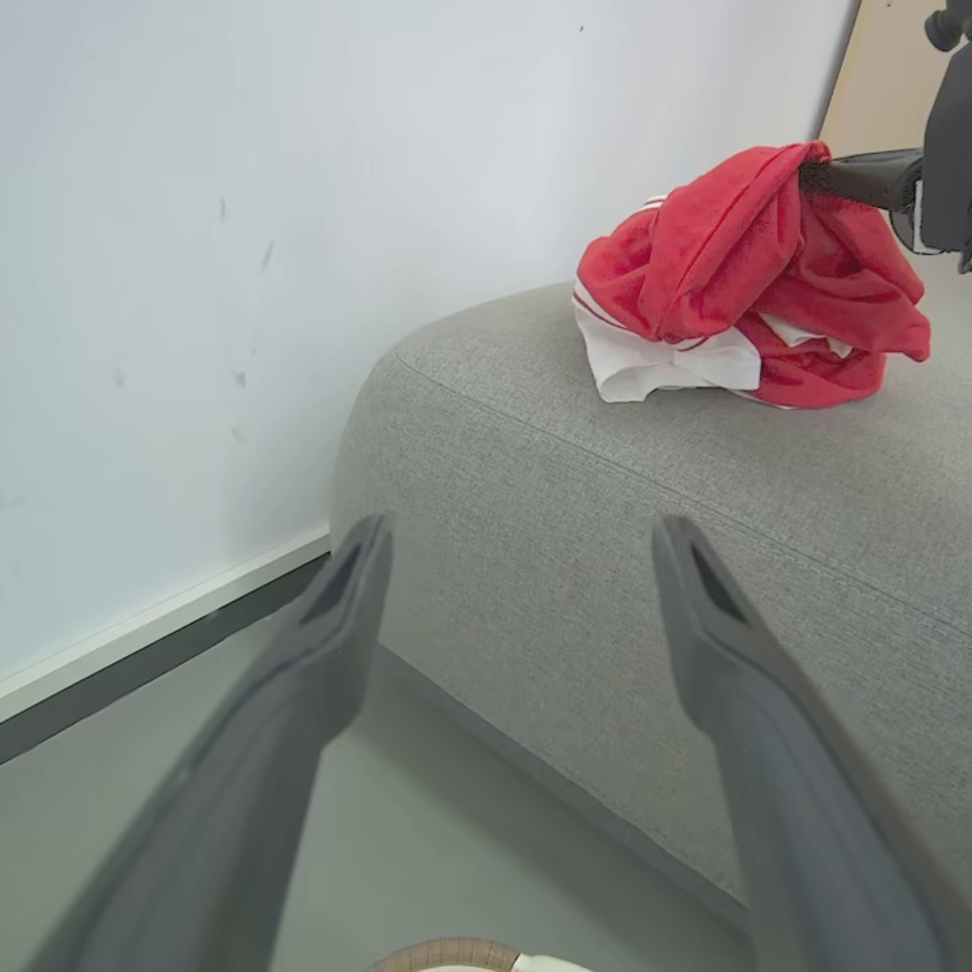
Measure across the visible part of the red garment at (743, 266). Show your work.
Real size ≈ 15.7 cm
Endpoints: (689, 184), (834, 404)
Size in the image = √((834 − 689)² + (404 − 184)²) = 263 px
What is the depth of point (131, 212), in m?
0.404
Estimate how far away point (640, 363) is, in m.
0.372
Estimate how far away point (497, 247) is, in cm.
70.0
